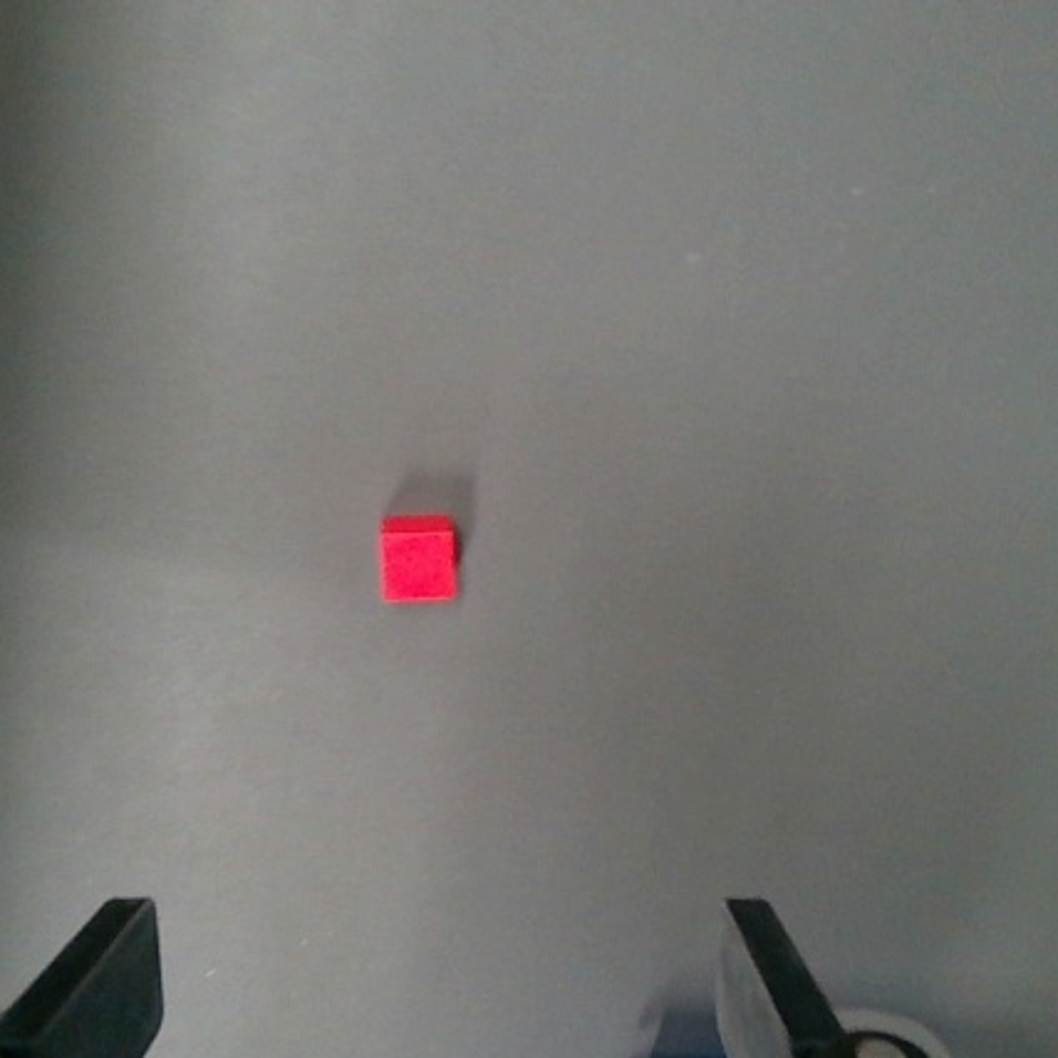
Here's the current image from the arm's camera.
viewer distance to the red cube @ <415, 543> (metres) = 0.477
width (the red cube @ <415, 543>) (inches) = 1.5
